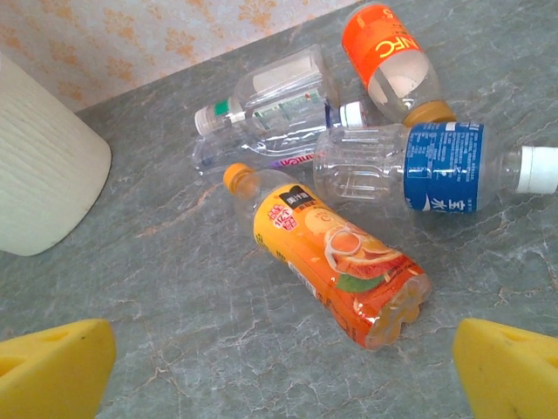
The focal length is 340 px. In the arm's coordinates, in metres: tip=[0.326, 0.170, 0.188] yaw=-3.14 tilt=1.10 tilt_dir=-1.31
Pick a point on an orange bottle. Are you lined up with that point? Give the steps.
Orange bottle: pixel (336, 266)
Where the gripper would land if it went straight down: (401, 388)
Error right in the picture ≈ -0.017 m
Error up in the picture ≈ 0.066 m
Picture right, in the arm's axes = (cos(yaw), sin(yaw)) = (cos(-3.14), sin(-3.14)) = (-1.000, -0.002)
Picture up, in the arm's axes = (-sin(yaw), cos(yaw)) = (0.002, -1.000)
Move = error right × picture right + error up × picture up = -0.017 × (-1.000, -0.002) + 0.066 × (0.002, -1.000) = (0.017, -0.066) m
Goal = tip + move = (0.326, 0.170) + (0.017, -0.066) = (0.343, 0.104) m
Distance to move = √(0.017² + (-0.066)²) = 0.068 m
Lined up (within 0.02 m)? 0.068 ≥ 0.02, so no
